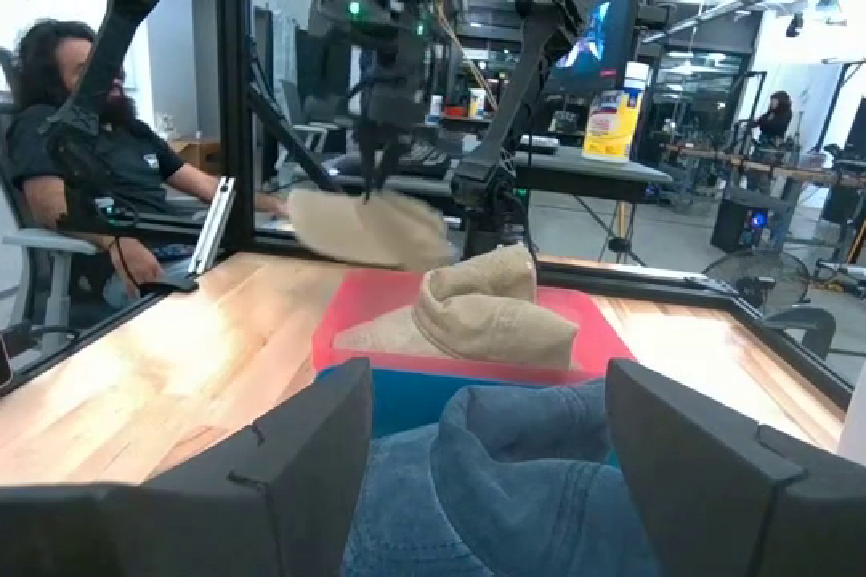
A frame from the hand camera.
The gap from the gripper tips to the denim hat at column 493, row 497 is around 0.145 metres.
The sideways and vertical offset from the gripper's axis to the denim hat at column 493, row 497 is 0.010 metres right and 0.113 metres down.
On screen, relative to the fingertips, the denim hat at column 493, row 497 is lower.
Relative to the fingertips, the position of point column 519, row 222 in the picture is higher.
